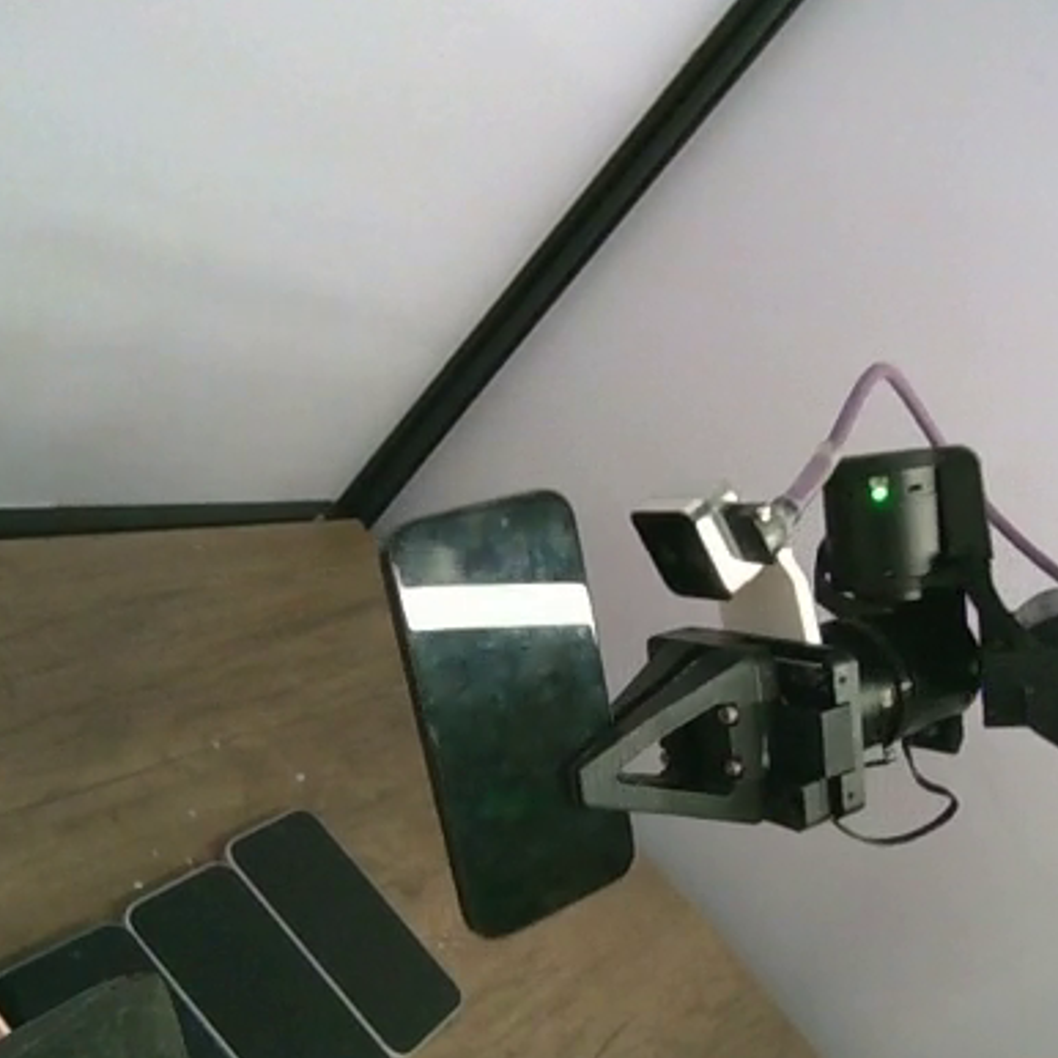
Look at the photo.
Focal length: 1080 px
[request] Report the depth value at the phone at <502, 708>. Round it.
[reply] The depth is 35cm.
